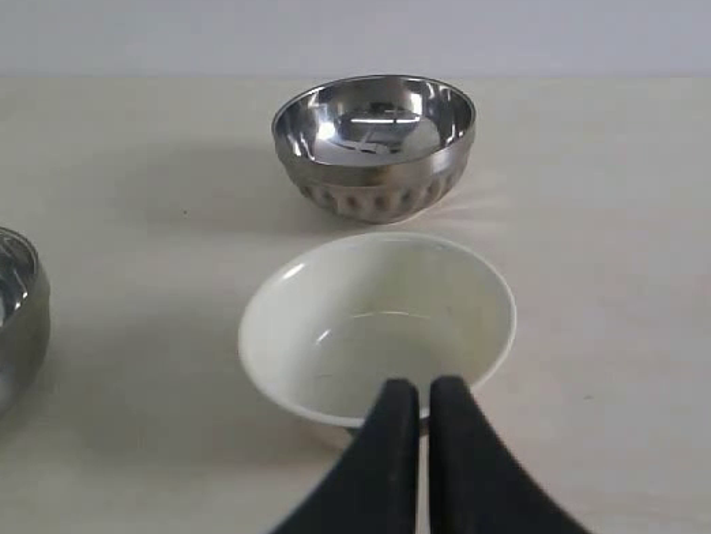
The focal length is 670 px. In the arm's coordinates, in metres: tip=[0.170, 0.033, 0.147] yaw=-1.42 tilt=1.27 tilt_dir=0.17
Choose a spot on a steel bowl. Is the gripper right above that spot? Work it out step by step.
Steel bowl: pixel (373, 147)
Where the gripper would land: below the image
Error right in the image: about -0.044 m
Error up in the image: about 0.360 m
Image right, in the arm's axes = (cos(yaw), sin(yaw)) = (cos(-1.42), sin(-1.42)) = (0.150, -0.989)
Image up, in the arm's axes = (-sin(yaw), cos(yaw)) = (0.989, 0.150)
Move = error right * image right + error up * image up = -0.044 * (0.150, -0.989) + 0.360 * (0.989, 0.150) = (0.349, 0.098) m
New position = tip + move = (0.170, 0.033) + (0.349, 0.098) = (0.519, 0.131) m
Length of the move = sqrt(0.349^2 + 0.098^2) = 0.362 m
Lined up (within 0.02 m)? 0.362 >= 0.02, so no
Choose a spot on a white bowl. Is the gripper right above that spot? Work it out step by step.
White bowl: pixel (371, 308)
Where the gripper would land: below the image
Error right in the image: about -0.038 m
Error up in the image: about 0.202 m
Image right, in the arm's axes = (cos(yaw), sin(yaw)) = (cos(-1.42), sin(-1.42)) = (0.150, -0.989)
Image up, in the arm's axes = (-sin(yaw), cos(yaw)) = (0.989, 0.150)
Move = error right * image right + error up * image up = -0.038 * (0.150, -0.989) + 0.202 * (0.989, 0.150) = (0.194, 0.068) m
New position = tip + move = (0.170, 0.033) + (0.194, 0.068) = (0.364, 0.101) m
Length of the move = sqrt(0.194^2 + 0.068^2) = 0.206 m
Lined up (within 0.02 m)? 0.206 >= 0.02, so no
